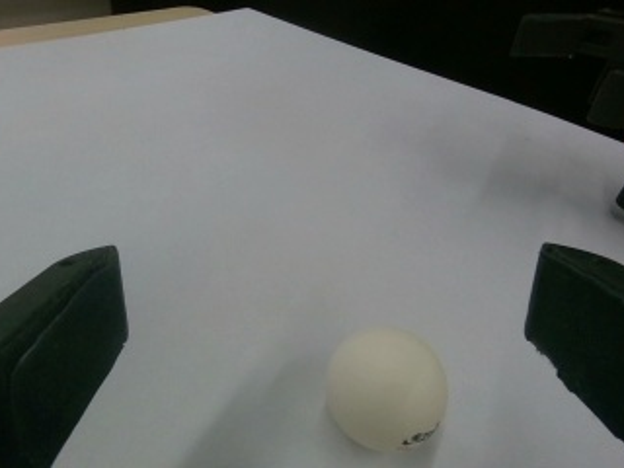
Is the spot at 316,227 farther from the camera than the ball at 387,387, or is it the other way around?
Answer:
The spot at 316,227.
Is the spot at 336,174 farther from the camera than the spot at 404,283, or is it the other way around?
Answer:
The spot at 336,174.
Is the spot at 500,297 farther from the camera than the spot at 252,24, or is it the other way around?
Answer:
The spot at 252,24.
Find the depth of the spot at 443,332.
Answer:
19.9 centimetres.
What's the camera's distance to the spot at 289,305?
Answer:
19.2 centimetres.
Distance between the spot at 252,24 and the ball at 387,387 please
Answer:
48.0 centimetres.
